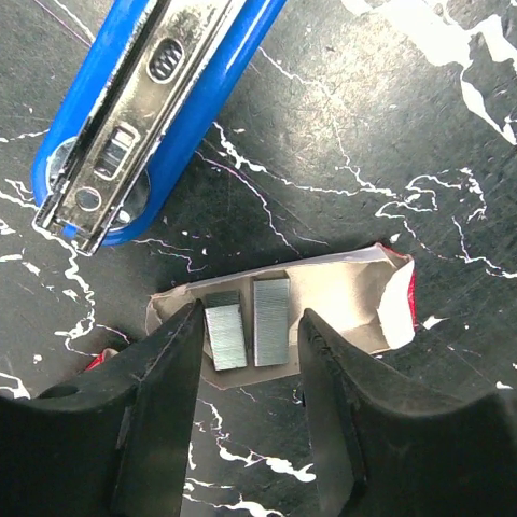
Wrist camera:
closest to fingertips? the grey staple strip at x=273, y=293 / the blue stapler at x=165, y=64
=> closer: the grey staple strip
